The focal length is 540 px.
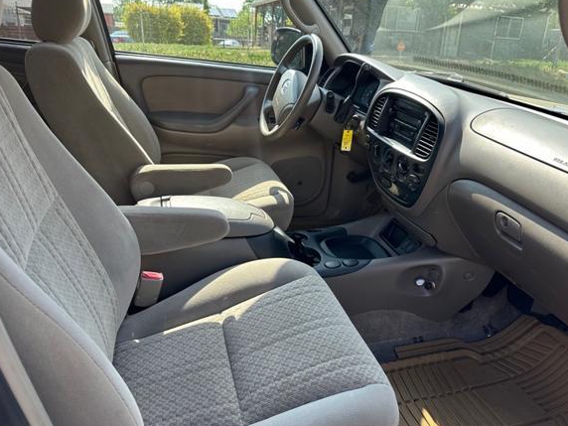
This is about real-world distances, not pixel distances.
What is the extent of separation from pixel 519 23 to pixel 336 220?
128 cm

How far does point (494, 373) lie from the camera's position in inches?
68.6

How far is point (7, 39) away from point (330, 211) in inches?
68.1

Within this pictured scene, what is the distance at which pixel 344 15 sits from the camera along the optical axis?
238cm

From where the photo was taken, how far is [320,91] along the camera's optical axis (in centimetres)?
224

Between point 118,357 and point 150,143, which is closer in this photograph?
point 118,357

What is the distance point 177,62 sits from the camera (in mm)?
2665

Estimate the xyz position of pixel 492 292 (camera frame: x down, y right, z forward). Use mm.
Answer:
(279, 730, 1869)

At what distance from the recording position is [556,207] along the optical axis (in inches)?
48.3

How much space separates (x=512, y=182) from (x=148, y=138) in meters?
1.52

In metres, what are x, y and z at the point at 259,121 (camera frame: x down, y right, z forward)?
(-0.43, -0.11, 2.52)

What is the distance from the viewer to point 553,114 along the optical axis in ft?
4.83

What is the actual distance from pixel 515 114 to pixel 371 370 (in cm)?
87

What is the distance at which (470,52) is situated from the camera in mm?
1868

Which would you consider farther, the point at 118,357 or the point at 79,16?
the point at 79,16

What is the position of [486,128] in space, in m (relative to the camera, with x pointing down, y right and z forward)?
(-0.24, 0.57, 1.50)

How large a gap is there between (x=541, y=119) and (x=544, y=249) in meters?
0.36

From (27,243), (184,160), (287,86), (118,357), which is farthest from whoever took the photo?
(184,160)

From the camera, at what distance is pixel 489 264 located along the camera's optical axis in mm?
1678

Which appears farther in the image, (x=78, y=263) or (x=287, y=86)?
(x=287, y=86)

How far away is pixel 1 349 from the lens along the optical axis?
0.64 m

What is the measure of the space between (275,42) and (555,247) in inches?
64.9

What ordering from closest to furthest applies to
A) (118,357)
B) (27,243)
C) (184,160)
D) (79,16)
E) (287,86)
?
(27,243)
(118,357)
(79,16)
(287,86)
(184,160)
